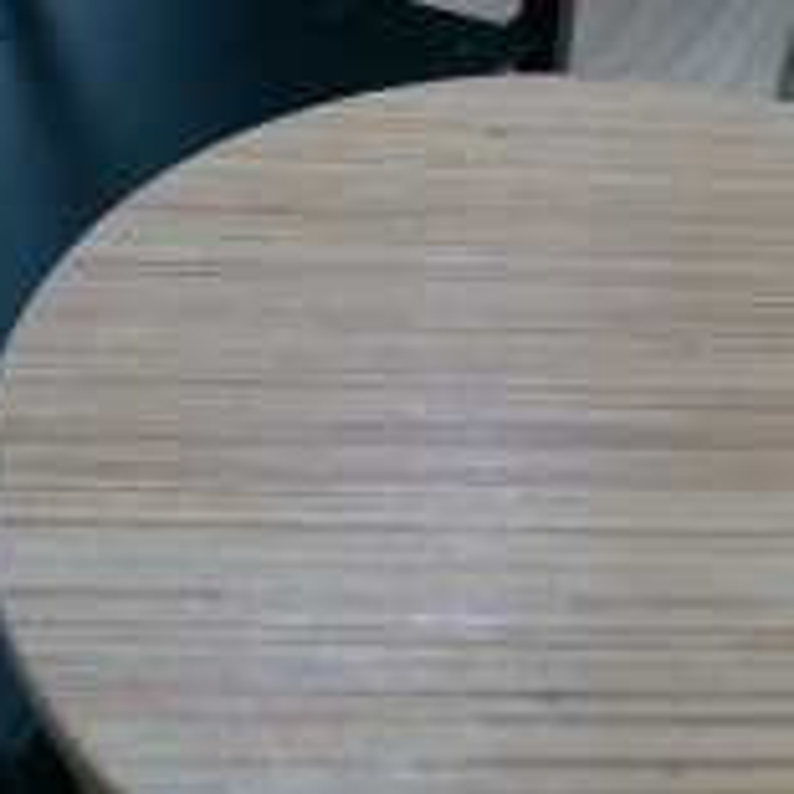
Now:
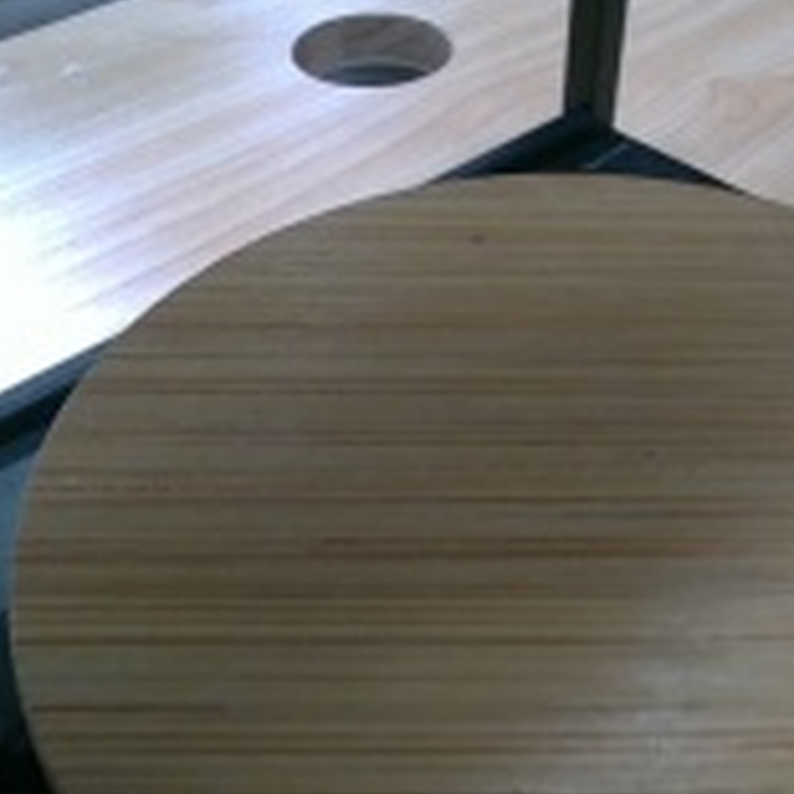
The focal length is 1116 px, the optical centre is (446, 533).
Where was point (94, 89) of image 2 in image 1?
out of view
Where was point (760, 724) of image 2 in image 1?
moved
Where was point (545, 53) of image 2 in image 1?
out of view
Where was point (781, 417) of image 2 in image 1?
moved
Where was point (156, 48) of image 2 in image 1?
out of view
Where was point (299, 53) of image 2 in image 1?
out of view
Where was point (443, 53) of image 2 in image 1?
out of view
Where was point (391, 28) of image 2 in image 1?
out of view
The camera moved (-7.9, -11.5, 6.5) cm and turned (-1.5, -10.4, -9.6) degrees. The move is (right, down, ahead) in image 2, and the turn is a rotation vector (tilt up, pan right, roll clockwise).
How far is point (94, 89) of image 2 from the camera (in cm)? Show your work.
In image 1: out of view, so can't triangulate
Depth by eye ≈ 32.7 cm
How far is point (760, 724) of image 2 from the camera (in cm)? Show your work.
In image 1: it moved, so can't triangulate
Depth by eye ≈ 6.6 cm
